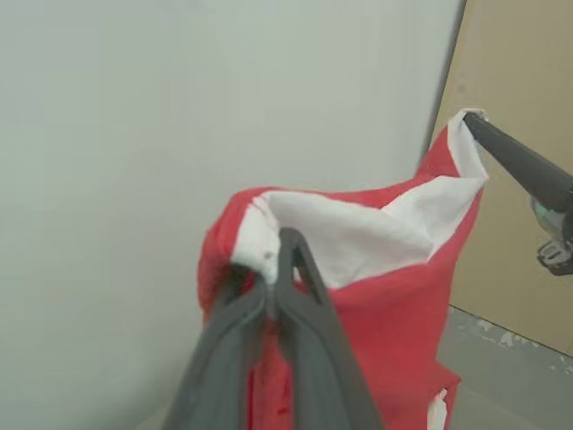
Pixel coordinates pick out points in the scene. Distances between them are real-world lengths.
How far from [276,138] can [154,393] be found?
512 millimetres

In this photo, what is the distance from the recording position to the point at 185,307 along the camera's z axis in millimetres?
691

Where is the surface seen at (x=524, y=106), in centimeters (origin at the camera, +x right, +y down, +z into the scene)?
(66.1, -30.1, 116.5)

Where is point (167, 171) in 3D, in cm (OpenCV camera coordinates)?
(-17.3, -6.4, 59.5)

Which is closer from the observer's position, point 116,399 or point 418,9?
point 116,399

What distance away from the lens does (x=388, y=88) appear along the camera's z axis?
115.7 centimetres

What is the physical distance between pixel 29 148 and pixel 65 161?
0.04 meters

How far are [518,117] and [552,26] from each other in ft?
0.79

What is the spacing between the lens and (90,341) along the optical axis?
546 mm

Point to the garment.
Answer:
[374,291]

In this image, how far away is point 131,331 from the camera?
60.4 centimetres

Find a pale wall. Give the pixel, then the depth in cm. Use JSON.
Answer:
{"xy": [57, 118], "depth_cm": 44.5}

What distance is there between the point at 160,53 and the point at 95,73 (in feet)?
0.33

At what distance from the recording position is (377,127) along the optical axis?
1159 millimetres

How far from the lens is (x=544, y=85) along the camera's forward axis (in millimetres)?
1134

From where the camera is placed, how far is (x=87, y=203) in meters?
0.50

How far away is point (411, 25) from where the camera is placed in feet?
3.88

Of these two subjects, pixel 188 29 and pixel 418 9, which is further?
pixel 418 9
